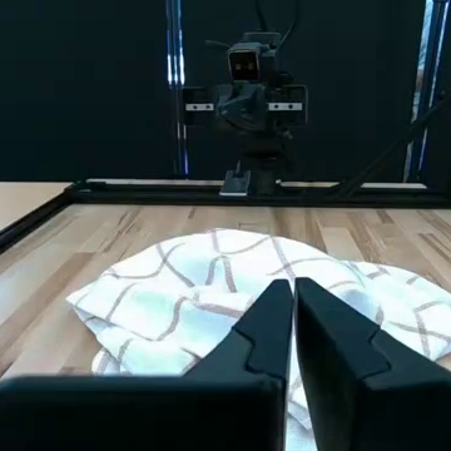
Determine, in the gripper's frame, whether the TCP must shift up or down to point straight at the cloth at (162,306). Move the gripper down.
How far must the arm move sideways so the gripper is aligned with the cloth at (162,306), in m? I'd say 0.101 m left.
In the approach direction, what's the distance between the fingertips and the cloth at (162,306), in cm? Still 23.4 cm.
